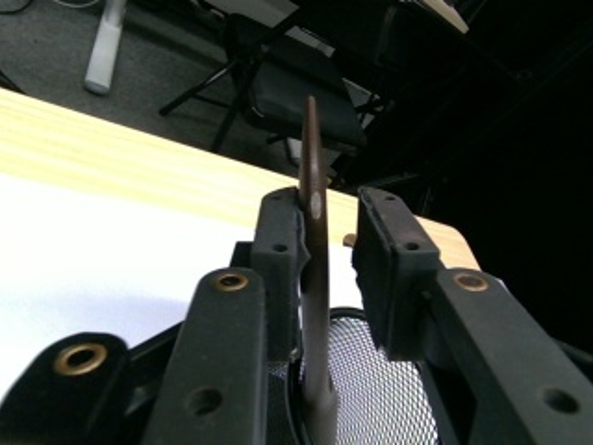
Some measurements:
[request] What's the depth to pixel x=449, y=204? Answer in cm. A rough figure will do. Return JSON.
[reply] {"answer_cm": 140}
[request] Depth reading at pixel x=8, y=241? Answer in cm. A rough figure will do. Return JSON.
[reply] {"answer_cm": 22}
[request] Please compute the straight-line distance between pixel x=449, y=204 and pixel x=558, y=190. Answer in cm. A rough figure will do. Return JSON.
[reply] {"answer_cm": 35}
